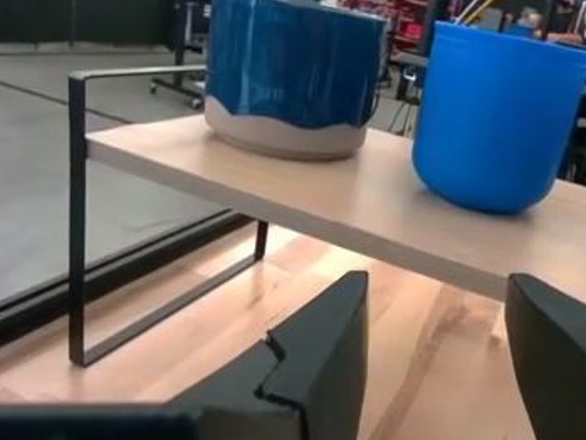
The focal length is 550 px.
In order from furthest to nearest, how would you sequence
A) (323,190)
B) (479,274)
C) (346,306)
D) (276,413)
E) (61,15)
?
1. (61,15)
2. (323,190)
3. (479,274)
4. (346,306)
5. (276,413)

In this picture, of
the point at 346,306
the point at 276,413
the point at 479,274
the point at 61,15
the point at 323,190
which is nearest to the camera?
the point at 276,413

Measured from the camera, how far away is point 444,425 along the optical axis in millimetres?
294

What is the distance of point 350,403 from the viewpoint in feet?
0.283

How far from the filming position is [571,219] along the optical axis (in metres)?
0.305

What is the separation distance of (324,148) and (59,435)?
12.22 inches

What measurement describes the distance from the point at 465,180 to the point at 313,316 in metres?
0.226

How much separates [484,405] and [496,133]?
0.523ft

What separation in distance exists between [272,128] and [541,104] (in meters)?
0.157

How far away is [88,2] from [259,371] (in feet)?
13.599

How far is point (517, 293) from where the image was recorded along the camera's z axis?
0.092 metres

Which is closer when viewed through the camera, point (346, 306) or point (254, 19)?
point (346, 306)

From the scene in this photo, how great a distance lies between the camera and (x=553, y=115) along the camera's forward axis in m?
0.268

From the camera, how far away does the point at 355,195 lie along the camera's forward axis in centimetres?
29.7

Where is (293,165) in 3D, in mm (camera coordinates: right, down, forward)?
(1, -32, 328)

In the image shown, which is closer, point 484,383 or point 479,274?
point 479,274

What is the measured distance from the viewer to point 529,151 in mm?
275

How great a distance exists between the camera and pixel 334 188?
0.301 metres

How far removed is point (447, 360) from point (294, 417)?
0.305 m

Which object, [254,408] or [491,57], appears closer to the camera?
[254,408]

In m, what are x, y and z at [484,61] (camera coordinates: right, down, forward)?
(0.099, -0.082, 0.267)

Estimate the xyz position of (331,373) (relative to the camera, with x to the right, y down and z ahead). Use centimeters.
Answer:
(0.5, 2.0, 7.2)

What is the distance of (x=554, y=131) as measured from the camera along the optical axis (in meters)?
0.274
